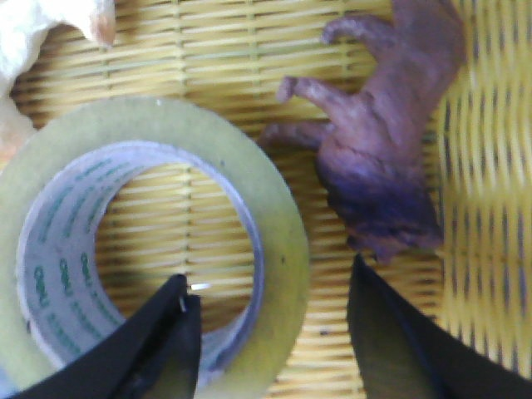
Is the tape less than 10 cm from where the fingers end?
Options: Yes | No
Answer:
Yes
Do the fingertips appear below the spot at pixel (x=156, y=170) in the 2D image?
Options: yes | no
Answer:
yes
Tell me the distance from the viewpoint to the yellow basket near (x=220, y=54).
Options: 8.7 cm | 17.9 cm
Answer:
17.9 cm
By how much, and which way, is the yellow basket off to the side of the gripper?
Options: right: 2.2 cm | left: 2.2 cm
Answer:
left: 2.2 cm
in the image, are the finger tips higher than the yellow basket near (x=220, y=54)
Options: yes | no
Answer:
no
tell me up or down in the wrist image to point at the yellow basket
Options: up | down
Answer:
up
